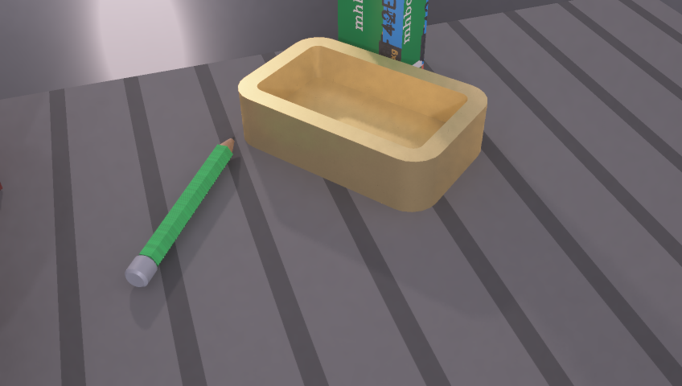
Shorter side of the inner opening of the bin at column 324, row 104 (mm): 46
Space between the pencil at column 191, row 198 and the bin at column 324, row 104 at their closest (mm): 5
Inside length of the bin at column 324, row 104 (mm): 82
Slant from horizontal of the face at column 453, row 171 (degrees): 90
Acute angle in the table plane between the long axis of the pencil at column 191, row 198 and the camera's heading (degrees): 17
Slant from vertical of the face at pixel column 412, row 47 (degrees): 0
